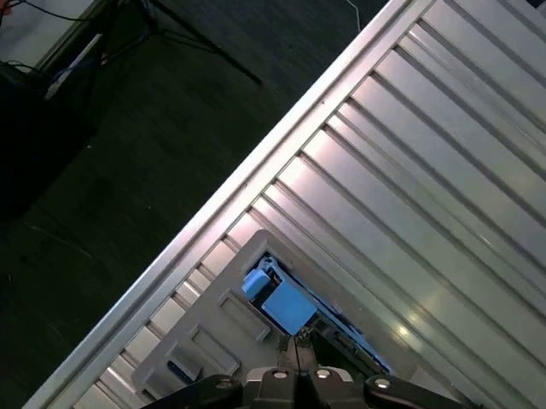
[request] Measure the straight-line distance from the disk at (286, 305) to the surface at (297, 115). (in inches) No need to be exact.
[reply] 9
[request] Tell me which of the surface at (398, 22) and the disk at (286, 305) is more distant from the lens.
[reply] surface at (398, 22)
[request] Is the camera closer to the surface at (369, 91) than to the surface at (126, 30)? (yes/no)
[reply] Yes.
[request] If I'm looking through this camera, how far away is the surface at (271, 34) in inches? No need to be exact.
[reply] 46
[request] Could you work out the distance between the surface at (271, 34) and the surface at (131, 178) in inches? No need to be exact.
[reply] 27
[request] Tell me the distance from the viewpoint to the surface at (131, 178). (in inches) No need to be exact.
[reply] 45
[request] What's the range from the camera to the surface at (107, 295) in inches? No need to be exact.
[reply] 45
